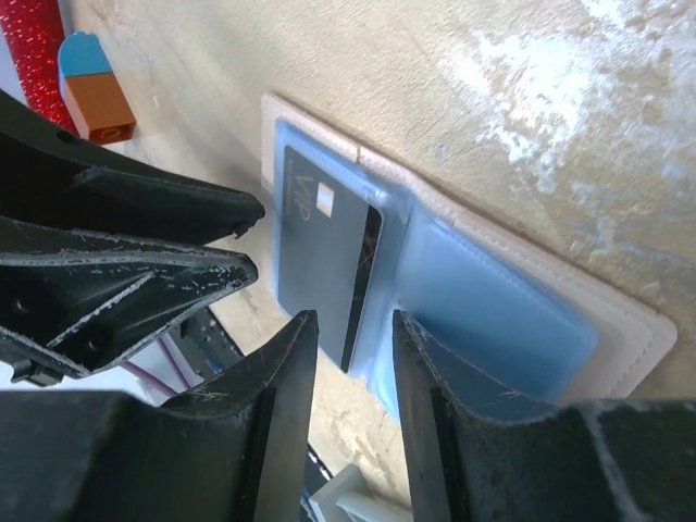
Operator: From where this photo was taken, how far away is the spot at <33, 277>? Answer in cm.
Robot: 15.0 cm
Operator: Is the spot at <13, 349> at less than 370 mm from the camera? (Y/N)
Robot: Y
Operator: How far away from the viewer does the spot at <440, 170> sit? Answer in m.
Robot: 0.125 m
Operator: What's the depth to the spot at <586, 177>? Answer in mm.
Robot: 96 mm
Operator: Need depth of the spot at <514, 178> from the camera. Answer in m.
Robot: 0.109 m
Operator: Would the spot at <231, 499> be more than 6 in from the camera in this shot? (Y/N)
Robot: N
